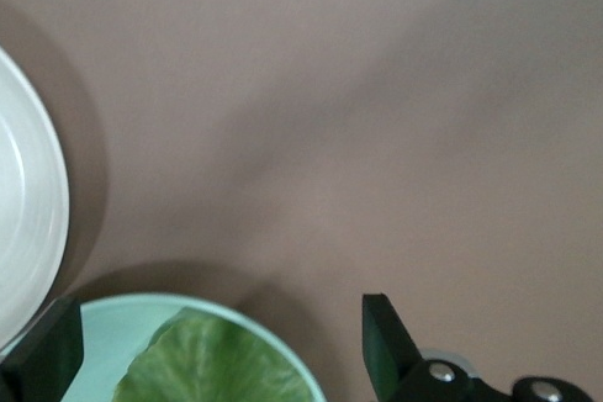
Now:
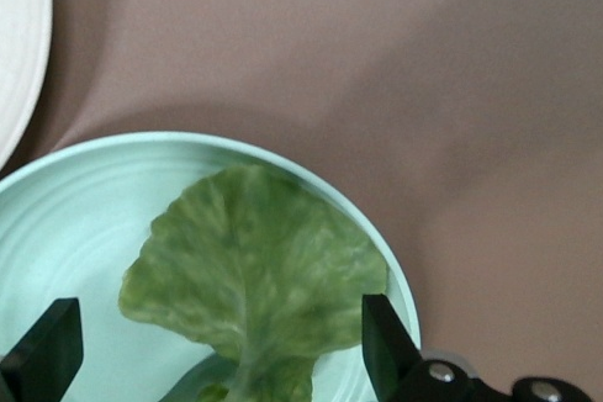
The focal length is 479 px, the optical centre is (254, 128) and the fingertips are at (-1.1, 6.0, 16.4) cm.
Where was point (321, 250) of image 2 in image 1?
[260, 374]
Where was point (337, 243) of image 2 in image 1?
[272, 368]
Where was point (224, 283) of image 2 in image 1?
out of view
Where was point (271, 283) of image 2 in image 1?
[223, 400]
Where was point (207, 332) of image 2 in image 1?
out of view
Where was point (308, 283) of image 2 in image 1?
[251, 398]
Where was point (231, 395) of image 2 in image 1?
out of view
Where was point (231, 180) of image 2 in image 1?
[193, 328]
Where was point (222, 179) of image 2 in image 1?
[187, 327]
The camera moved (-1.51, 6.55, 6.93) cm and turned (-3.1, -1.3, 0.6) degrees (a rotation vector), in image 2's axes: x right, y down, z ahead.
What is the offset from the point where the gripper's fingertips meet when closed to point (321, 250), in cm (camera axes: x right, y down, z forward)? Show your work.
Same point in image 1: (260, 374)
Lens distortion: small
Without the rotation = (260, 374) rotated by (3.1, 1.3, -0.6) degrees = (273, 342)
Disparity in y = 342 - 250 = 92 px
Pixels from centre = 342 - 128 = 214 px
Depth = (focal length * move down - pixels from centre * move ahead) / disparity = (479 * 6.55 - 214 * 6.93) / 92 = (3137.45 - 1483.02) / 92 = 1654.43 / 92 = 18.0 cm
Right of the camera = (x - centre x) * depth / focal length = (321 - 254) * 18.0 / 479 = 2.5 cm
Down from the camera = (y - centre y) * depth / focal length = (250 - 128) * 18.0 / 479 = 4.6 cm
Offset = (right, down, depth) - fingertips = (2.5, 4.6, 18.0) - (-1.1, 6.0, 16.4) = (3.6, -1.4, 1.6) cm
Is that point where the fingertips would close? no
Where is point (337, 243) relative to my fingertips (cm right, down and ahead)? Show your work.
Same point in image 1: (272, 368)
Lens distortion: small
Without the rotation = (272, 368) rotated by (3.1, 1.3, -0.6) degrees = (285, 336)
Disparity in y = 336 - 243 = 93 px
Pixels from centre = 336 - 128 = 208 px
Depth = (focal length * move down - pixels from centre * move ahead) / disparity = (479 * 6.55 - 208 * 6.93) / 93 = (3137.45 - 1441.44) / 93 = 1696.01 / 93 = 18.2 cm
Right of the camera = (x - centre x) * depth / focal length = (337 - 254) * 18.2 / 479 = 3.2 cm
Down from the camera = (y - centre y) * depth / focal length = (243 - 128) * 18.2 / 479 = 4.4 cm
Offset = (right, down, depth) - fingertips = (3.2, 4.4, 18.2) - (-1.1, 6.0, 16.4) = (4.3, -1.6, 1.8) cm
Is that point where the fingertips would close? no
